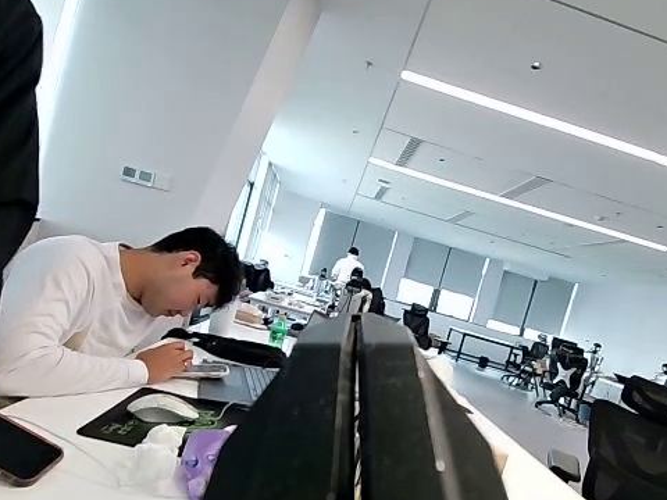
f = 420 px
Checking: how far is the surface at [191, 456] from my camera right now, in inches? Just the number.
23
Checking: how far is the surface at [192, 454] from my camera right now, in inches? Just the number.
23
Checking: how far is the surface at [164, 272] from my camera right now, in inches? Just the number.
39
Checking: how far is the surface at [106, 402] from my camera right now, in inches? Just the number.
30
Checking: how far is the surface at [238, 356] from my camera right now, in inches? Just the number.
52
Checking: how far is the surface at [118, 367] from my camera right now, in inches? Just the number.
33
